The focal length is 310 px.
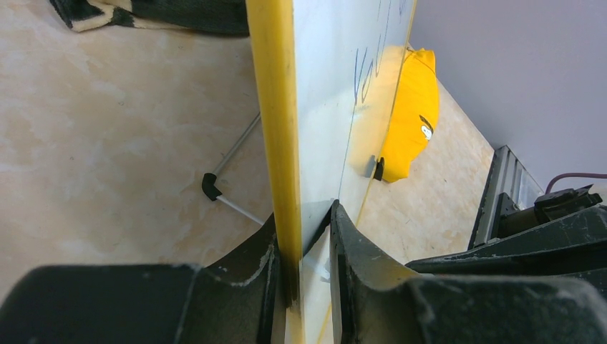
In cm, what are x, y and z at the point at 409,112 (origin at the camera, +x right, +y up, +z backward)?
(15.5, 9.0, -47.2)

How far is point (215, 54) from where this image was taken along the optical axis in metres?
0.35

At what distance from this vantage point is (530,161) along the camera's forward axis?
769 mm

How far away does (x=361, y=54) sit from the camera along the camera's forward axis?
130mm

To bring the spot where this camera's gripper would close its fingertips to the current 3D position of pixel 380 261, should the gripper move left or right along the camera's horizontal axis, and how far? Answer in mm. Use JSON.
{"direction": "right", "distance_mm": 19}

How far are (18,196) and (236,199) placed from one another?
0.497 feet

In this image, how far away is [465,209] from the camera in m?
0.52

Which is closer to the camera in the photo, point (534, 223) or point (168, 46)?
point (168, 46)

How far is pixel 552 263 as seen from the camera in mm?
189

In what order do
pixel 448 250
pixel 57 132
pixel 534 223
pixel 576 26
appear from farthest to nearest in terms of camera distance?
pixel 576 26 → pixel 534 223 → pixel 448 250 → pixel 57 132

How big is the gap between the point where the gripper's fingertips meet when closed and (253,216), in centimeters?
14.9

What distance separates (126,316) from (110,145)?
260 mm

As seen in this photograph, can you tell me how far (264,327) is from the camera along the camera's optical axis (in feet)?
0.23

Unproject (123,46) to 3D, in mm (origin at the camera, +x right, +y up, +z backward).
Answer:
(-177, 119, -292)

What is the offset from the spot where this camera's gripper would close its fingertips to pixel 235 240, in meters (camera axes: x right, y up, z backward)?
(-0.064, -0.040, -0.120)

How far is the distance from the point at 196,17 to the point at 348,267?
1.100ft

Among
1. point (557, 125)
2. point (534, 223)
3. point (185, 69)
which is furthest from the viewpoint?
point (557, 125)

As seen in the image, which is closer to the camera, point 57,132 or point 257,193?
point 57,132

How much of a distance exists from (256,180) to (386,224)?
0.18 metres

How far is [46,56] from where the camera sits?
24.8 centimetres

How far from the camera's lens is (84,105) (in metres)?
0.25

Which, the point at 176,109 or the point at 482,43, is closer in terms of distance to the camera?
the point at 176,109

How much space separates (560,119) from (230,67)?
74.0 cm

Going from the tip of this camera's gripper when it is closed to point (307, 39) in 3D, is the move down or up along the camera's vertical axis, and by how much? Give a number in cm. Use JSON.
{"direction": "up", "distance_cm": 4.9}

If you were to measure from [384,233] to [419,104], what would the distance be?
23.0 centimetres

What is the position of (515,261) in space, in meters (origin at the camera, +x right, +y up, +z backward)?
(0.133, -0.057, -0.197)

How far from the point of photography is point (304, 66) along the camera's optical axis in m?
0.07
